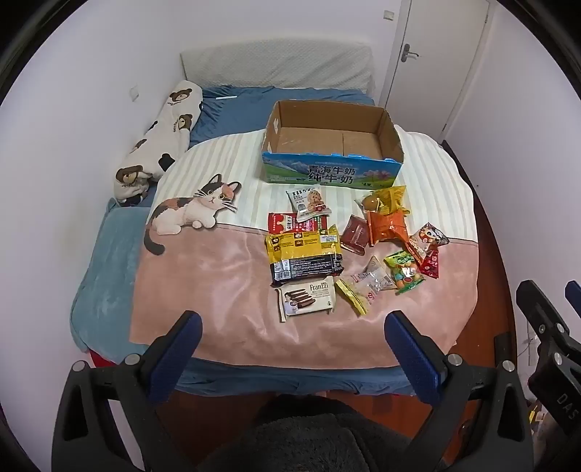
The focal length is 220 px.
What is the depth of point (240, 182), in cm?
46.4
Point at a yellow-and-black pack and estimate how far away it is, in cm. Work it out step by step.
Location: (297, 256)
Edges: (269, 260), (340, 248)
Size in pixels = √((340 - 269)² + (260 - 248)²) = 72 px
Physical size ≈ 12.5 cm
Depth = focal length · physical size / size in pixels = 220 · 12.5 / 72 = 38.2 cm
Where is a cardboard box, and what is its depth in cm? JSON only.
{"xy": [315, 141], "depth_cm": 50.5}
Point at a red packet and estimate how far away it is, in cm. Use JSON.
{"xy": [428, 268], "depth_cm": 35.8}
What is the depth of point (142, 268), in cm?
38.0
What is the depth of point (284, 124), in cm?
53.0
